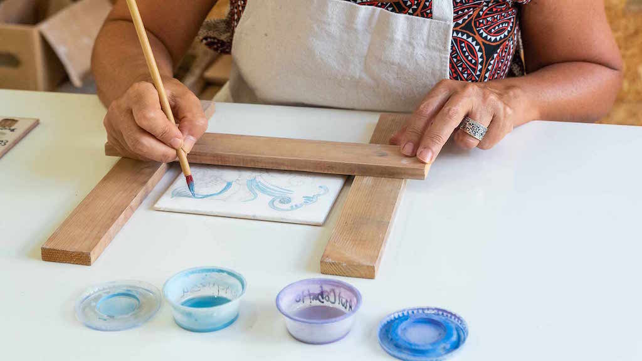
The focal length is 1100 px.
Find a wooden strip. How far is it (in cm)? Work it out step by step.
Position in the image: (302, 156)
Opposite edges: (107, 146), (426, 166)
Size in pixels = sqrt((426 - 107)^2 + (166 - 146)^2) = 320 px
Physical size: about 33.3 cm
Distance from the camera = focal length * physical size / size in pixels = 1100 * 33.3 / 320 = 114.5 cm
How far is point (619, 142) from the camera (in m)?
1.210
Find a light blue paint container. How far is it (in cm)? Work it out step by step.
Position in the image: (205, 298)
Opposite edges: (167, 301), (244, 292)
Size in pixels = sqrt((244 - 167)^2 + (301 - 292)^2) = 78 px
Physical size: about 6.6 cm
Distance from the camera = focal length * physical size / size in pixels = 1100 * 6.6 / 78 = 93.1 cm
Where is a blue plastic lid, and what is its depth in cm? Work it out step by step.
Position in the image: (118, 305)
Opposite edges: (76, 311), (162, 298)
Size in pixels = sqrt((162 - 76)^2 + (311 - 298)^2) = 87 px
Physical size: about 7.4 cm
Distance from the camera = focal length * physical size / size in pixels = 1100 * 7.4 / 87 = 93.6 cm
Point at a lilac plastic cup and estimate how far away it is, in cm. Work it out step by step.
Position in the image: (319, 309)
Opposite edges: (278, 310), (360, 306)
Size in pixels = sqrt((360 - 278)^2 + (310 - 306)^2) = 82 px
Physical size: about 6.7 cm
Distance from the camera = focal length * physical size / size in pixels = 1100 * 6.7 / 82 = 89.9 cm
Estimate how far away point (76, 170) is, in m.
1.174
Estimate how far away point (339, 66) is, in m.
1.322
